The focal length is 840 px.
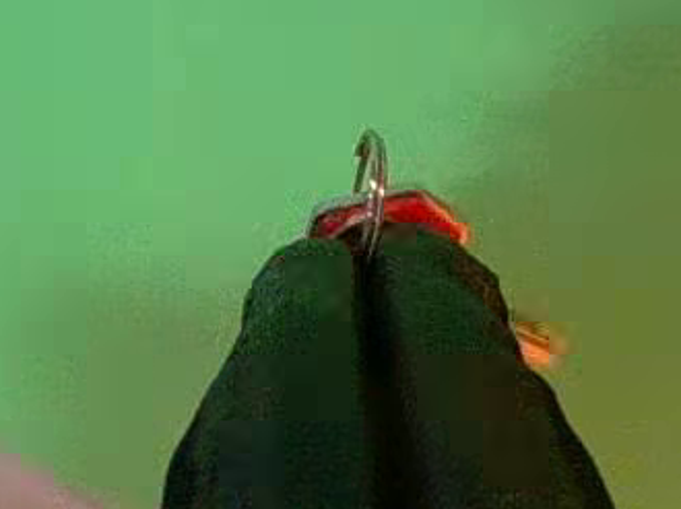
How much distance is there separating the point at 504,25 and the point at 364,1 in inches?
1.10

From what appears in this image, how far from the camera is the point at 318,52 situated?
0.553 ft

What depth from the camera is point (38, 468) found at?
0.323m

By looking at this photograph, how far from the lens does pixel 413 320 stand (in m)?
0.076

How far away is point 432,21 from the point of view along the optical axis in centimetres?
15.4

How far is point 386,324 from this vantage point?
78 millimetres

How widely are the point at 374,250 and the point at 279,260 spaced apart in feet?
0.037

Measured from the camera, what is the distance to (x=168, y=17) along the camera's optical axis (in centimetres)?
18.2

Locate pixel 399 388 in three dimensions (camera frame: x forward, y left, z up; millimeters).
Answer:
(70, -5, -11)

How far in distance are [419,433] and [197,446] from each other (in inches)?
0.71

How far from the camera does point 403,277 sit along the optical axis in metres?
0.083

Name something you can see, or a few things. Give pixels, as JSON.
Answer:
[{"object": "silver key ring", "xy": [368, 165]}]

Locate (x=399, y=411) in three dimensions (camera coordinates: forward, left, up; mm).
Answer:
(69, -5, -13)

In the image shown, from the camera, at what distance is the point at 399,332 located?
0.247 feet
